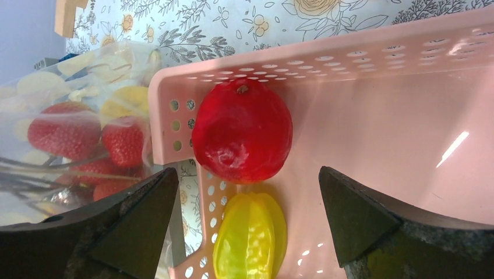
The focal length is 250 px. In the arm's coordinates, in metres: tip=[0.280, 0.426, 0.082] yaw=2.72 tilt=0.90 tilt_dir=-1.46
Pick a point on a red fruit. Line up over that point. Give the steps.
Red fruit: at (242, 132)
Spot straight below the gripper: (259, 168)
Gap right in the picture: about -0.007 m
Gap up in the picture: about 0.024 m
Picture right, in the arm's axes = (cos(yaw), sin(yaw)) = (cos(2.72), sin(2.72)) = (-0.912, 0.409)
Picture up, in the arm's axes = (-sin(yaw), cos(yaw)) = (-0.409, -0.912)
Move = gap right * picture right + gap up * picture up = -0.007 * (-0.912, 0.409) + 0.024 * (-0.409, -0.912) = (-0.003, -0.025) m
Target = tip + move = (0.280, 0.426) + (-0.003, -0.025) = (0.277, 0.401) m
Distance to move = sqrt((-0.003)^2 + (-0.025)^2) = 0.025 m
Already lined up (within 0.02 m)? 0.025 >= 0.02, so no
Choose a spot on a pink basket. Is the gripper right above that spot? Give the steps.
Pink basket: at (385, 88)
Spot straight below the gripper: (259, 168)
Gap right in the picture: about 0.063 m
Gap up in the picture: about 0.051 m
Picture right, in the arm's axes = (cos(yaw), sin(yaw)) = (cos(2.72), sin(2.72)) = (-0.912, 0.409)
Picture up, in the arm's axes = (-sin(yaw), cos(yaw)) = (-0.409, -0.912)
Move = gap right * picture right + gap up * picture up = 0.063 * (-0.912, 0.409) + 0.051 * (-0.409, -0.912) = (-0.078, -0.021) m
Target = tip + move = (0.280, 0.426) + (-0.078, -0.021) = (0.202, 0.405) m
Distance to move = sqrt((-0.078)^2 + (-0.021)^2) = 0.081 m
Lined up (within 0.02 m)? 0.081 >= 0.02, so no
